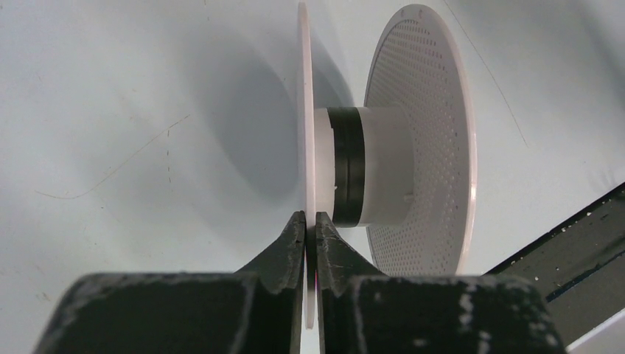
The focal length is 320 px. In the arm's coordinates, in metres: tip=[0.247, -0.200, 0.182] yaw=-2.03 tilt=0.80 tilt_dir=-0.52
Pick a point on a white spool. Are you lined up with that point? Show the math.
White spool: pixel (419, 147)
Spot straight below the gripper: (302, 184)
Gap right in the image ≈ 0.061 m
Gap up in the image ≈ 0.034 m
Image right, in the arm's axes = (cos(yaw), sin(yaw)) = (cos(-2.03), sin(-2.03)) = (-0.443, -0.896)
Image up, in the arm's axes = (-sin(yaw), cos(yaw)) = (0.896, -0.443)
Move = gap right · image right + gap up · image up = 0.061 · (-0.443, -0.896) + 0.034 · (0.896, -0.443) = (0.003, -0.070) m
Goal = tip + move = (0.247, -0.200) + (0.003, -0.070) = (0.250, -0.270) m
Distance to move = √(0.003² + (-0.070)²) = 0.070 m
Lined up (within 0.02 m)? 0.070 ≥ 0.02, so no
